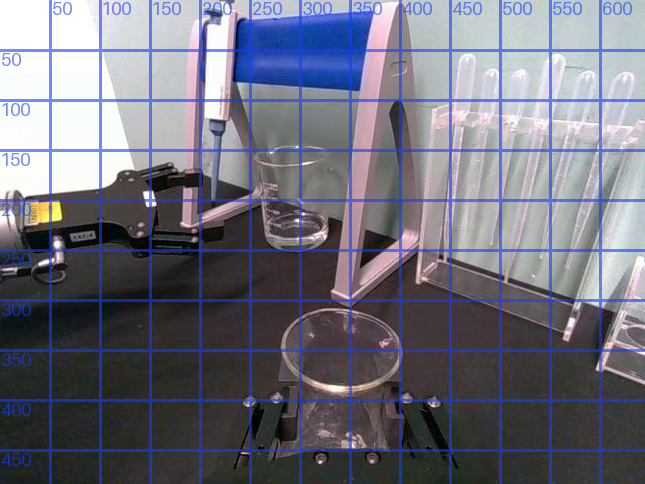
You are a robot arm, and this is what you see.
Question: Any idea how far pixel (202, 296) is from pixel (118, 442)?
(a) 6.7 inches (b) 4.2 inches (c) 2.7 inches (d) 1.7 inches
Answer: a

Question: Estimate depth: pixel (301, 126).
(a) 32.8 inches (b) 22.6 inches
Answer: b

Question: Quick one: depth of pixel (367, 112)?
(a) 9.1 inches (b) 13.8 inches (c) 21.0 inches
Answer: b

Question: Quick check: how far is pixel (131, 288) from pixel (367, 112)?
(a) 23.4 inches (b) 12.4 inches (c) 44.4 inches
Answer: b

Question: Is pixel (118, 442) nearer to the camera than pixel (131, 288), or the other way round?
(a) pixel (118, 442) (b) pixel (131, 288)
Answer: a

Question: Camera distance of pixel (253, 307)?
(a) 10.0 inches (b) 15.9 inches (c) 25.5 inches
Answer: b

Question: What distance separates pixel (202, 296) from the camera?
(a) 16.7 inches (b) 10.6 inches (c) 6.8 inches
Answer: a

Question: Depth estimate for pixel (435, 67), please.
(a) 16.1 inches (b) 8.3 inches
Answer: a

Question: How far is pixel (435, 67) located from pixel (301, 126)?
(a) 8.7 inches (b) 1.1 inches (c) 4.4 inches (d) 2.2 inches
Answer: a

